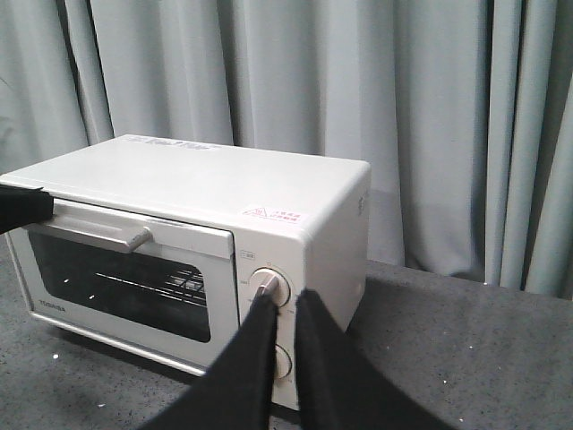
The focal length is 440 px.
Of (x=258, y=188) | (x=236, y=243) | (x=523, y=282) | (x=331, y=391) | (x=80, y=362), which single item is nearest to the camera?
(x=331, y=391)

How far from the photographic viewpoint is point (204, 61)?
0.69 meters

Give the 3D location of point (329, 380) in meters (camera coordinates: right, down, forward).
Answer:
(0.007, 0.031, 0.077)

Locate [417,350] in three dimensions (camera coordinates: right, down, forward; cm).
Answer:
(14.6, 16.6, 50.5)

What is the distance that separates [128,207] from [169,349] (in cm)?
15.6

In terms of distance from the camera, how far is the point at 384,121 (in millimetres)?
623

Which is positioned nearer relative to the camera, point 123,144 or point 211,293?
point 211,293

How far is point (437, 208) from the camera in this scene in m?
0.65

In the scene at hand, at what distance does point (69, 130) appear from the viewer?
2.865ft

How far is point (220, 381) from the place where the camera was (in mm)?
73

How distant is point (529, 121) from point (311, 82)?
308 millimetres

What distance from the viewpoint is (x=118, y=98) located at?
0.80 meters

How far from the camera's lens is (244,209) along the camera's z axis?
0.38 metres

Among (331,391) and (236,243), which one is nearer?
(331,391)

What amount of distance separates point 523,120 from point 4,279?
0.75 m

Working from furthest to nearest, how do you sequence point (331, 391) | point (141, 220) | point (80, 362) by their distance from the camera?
1. point (80, 362)
2. point (141, 220)
3. point (331, 391)

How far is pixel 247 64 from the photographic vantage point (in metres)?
0.68

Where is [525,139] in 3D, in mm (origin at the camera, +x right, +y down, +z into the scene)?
(295, -83, 556)

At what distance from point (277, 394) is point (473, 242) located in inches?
15.30

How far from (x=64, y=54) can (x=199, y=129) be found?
330mm

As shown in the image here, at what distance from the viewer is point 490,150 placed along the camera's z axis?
0.58m

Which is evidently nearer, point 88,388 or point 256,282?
point 256,282

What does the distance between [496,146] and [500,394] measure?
0.30 meters
